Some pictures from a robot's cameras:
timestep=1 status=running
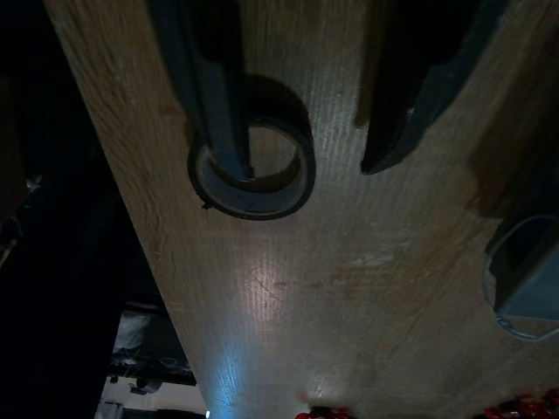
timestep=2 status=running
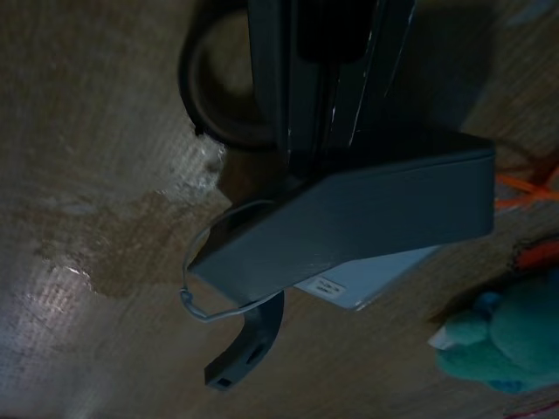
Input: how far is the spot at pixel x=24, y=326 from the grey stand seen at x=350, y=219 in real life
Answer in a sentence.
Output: The grey stand seen at x=350, y=219 and the spot at pixel x=24, y=326 sit about 212 millimeters from each other.
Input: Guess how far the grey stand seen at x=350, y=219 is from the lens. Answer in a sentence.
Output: The range from the camera to the grey stand seen at x=350, y=219 is 105 millimeters.
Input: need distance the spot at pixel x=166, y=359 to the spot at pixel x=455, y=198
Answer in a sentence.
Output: Going straight from the spot at pixel x=166, y=359 to the spot at pixel x=455, y=198 covers 220 millimeters.
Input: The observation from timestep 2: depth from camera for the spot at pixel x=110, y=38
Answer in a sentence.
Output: Relative to the camera, the spot at pixel x=110, y=38 sits at a depth of 105 millimeters.
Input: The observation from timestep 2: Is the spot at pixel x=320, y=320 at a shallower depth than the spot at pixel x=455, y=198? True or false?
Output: False.
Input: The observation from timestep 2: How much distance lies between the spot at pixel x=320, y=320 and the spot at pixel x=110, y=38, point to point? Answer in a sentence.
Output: Taking depth into account, the spot at pixel x=320, y=320 and the spot at pixel x=110, y=38 are 188 millimeters apart.
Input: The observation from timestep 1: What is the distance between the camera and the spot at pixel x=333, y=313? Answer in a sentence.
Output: In camera coordinates, the spot at pixel x=333, y=313 has a depth of 227 millimeters.
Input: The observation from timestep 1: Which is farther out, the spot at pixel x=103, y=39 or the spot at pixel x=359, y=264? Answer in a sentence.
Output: Of the spot at pixel x=103, y=39 and the spot at pixel x=359, y=264, the one farther from the camera is the spot at pixel x=359, y=264.
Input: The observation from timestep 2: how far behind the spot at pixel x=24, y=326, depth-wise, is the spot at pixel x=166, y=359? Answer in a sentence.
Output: Subtracting the depth of the spot at pixel x=24, y=326 from that of the spot at pixel x=166, y=359 gives 36 millimeters.
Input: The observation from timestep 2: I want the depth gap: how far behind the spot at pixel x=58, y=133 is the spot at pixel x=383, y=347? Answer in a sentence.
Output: Relative to the spot at pixel x=58, y=133, the spot at pixel x=383, y=347 is further back by 131 millimeters.
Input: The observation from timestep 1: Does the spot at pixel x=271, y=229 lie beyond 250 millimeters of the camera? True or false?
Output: False.
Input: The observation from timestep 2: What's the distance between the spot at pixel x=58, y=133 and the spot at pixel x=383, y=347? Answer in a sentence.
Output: Taking depth into account, the spot at pixel x=58, y=133 and the spot at pixel x=383, y=347 are 242 millimeters apart.
